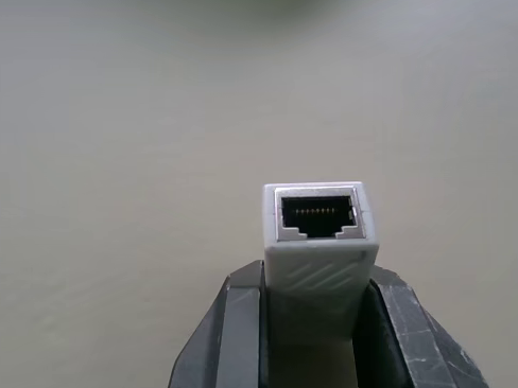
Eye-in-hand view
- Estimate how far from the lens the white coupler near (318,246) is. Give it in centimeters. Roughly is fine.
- 7 cm
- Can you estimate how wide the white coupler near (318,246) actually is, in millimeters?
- 20 mm
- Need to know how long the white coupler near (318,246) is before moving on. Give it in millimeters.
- 34 mm
